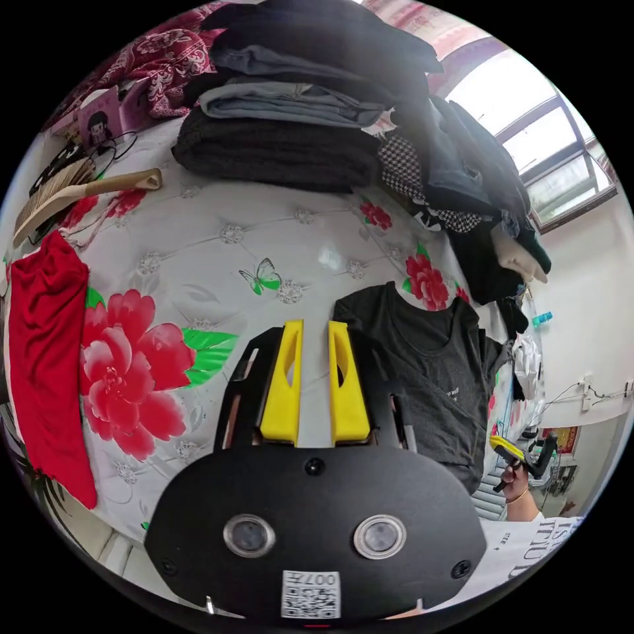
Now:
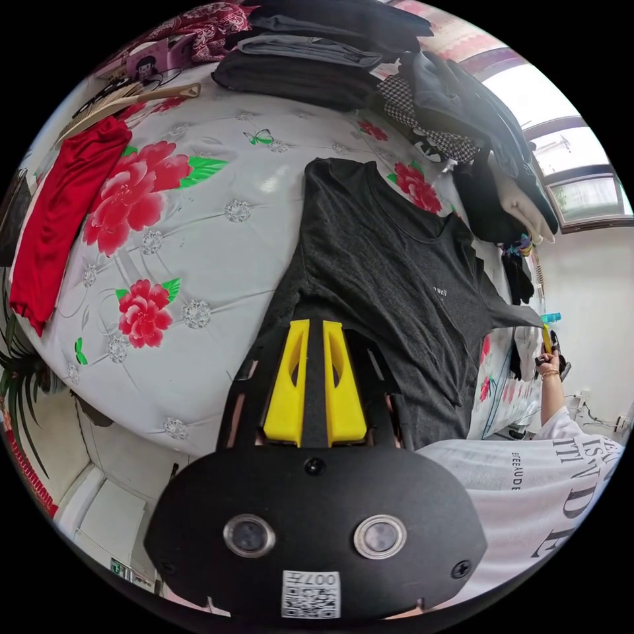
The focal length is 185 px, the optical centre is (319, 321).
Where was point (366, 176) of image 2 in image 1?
[387, 305]
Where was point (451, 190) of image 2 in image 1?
[451, 258]
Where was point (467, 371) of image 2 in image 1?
[477, 437]
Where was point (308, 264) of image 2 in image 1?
hidden
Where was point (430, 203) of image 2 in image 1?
[439, 294]
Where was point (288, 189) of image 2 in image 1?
[317, 361]
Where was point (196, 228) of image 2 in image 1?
hidden
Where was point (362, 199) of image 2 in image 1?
[388, 340]
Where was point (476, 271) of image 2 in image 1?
[480, 346]
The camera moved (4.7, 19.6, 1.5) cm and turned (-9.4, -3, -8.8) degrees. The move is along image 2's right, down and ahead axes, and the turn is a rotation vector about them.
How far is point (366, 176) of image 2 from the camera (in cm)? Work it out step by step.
Same point in image 1: (387, 305)
Lens distortion: too large to triangulate
Depth by eye ≈ 25.2 cm
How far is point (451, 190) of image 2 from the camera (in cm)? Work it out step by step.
Same point in image 1: (451, 258)
Lens distortion: too large to triangulate
Depth by eye ≈ 37.0 cm
